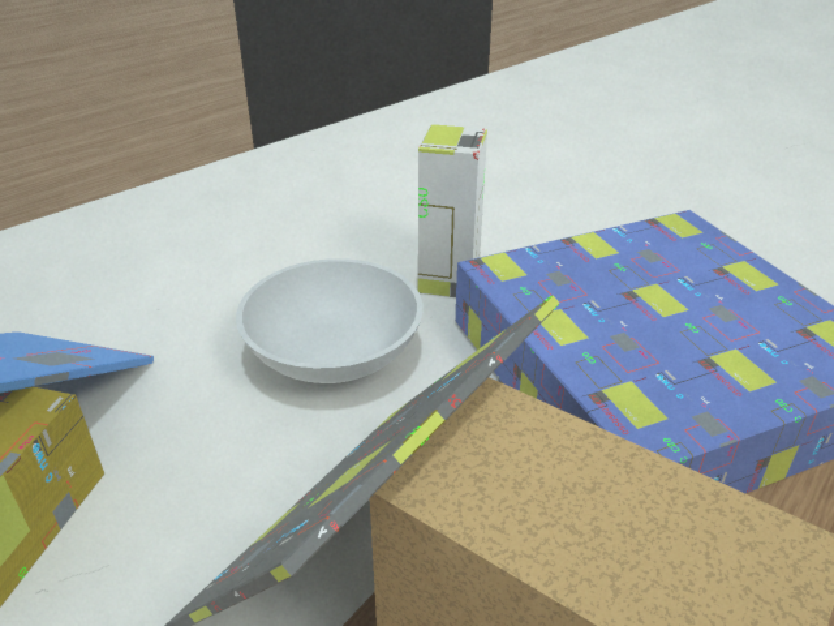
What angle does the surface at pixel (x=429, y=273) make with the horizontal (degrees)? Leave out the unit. 90
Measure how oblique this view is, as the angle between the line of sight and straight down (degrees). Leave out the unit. 54
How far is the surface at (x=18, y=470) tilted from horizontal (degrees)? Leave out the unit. 90
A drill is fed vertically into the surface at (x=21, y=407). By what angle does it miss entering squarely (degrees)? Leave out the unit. 0
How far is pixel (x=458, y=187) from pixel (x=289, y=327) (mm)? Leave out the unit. 117
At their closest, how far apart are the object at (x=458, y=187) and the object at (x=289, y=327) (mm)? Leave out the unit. 23
